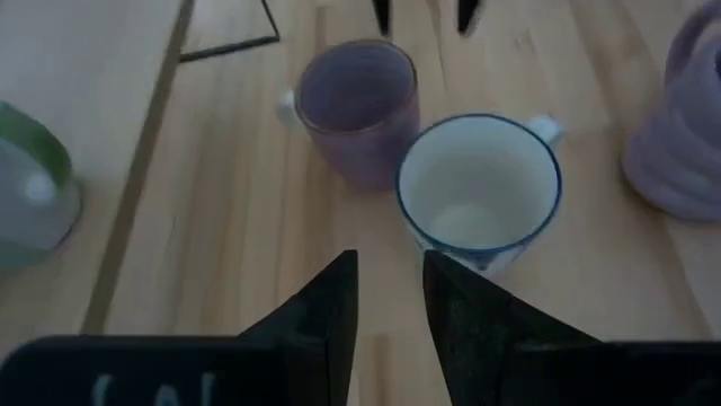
Keeping the white handle near (542, 124) still, would the gripper need to go left to be in line with it? (yes/no)
Answer: No
To place the white handle near (542, 124) at the smooth pale purple mug near (352, 102), which direction across the image would it travel, left or right?
Answer: Left
is the white mug near (479, 186) left or right of the smooth pale purple mug near (352, 102) in this picture?
Answer: Right
With respect to the white mug near (479, 186), does the smooth pale purple mug near (352, 102) appear down or up in the frame?
Answer: Up
In the wrist camera image, which vertical direction is the white mug near (479, 186) from the white handle near (542, 124)? Reply with down or up.
Answer: Down
